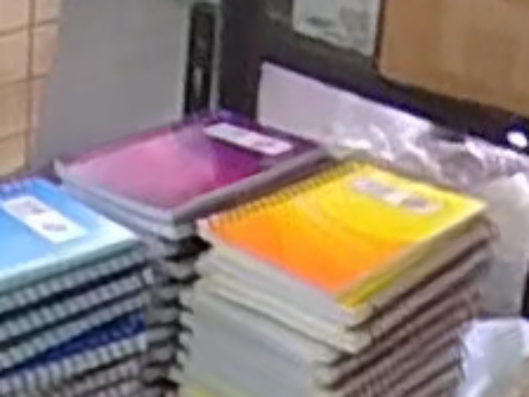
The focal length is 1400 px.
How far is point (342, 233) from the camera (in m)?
0.684
